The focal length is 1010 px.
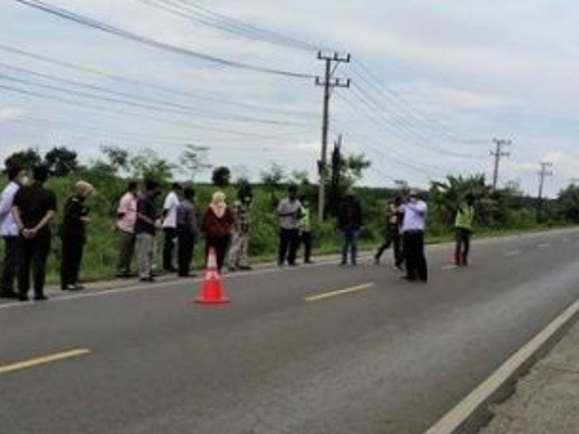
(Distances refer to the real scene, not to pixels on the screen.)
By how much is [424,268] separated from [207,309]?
7212mm

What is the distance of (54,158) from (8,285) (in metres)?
49.6

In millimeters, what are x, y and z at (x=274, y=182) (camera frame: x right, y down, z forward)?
(-742, -1671, 49698)

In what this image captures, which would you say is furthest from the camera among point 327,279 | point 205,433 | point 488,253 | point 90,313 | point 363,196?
point 363,196

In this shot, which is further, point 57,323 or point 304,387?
point 57,323

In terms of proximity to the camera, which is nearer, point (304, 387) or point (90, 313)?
point (304, 387)

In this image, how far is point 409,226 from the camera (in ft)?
64.9

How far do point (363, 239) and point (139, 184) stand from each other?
2315 centimetres

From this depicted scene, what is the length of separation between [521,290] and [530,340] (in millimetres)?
6730

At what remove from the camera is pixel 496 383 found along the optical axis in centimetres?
910

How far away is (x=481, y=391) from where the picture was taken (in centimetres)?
873

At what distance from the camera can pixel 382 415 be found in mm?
7590

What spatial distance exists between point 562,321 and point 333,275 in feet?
22.5

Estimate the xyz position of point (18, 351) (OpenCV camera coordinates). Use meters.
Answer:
(-2.52, 1.25, 9.37)

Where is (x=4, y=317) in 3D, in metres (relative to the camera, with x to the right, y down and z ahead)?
(-3.34, 1.18, 11.86)

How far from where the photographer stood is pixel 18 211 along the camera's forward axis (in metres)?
13.9

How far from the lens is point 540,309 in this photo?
15583 mm

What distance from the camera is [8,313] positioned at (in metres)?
12.3

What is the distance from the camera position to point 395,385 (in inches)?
347

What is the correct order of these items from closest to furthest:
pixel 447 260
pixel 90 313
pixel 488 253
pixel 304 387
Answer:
pixel 304 387 → pixel 90 313 → pixel 447 260 → pixel 488 253

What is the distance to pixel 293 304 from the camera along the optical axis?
14.7 m

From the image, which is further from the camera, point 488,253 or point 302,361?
point 488,253

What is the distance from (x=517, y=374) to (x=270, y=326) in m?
3.39
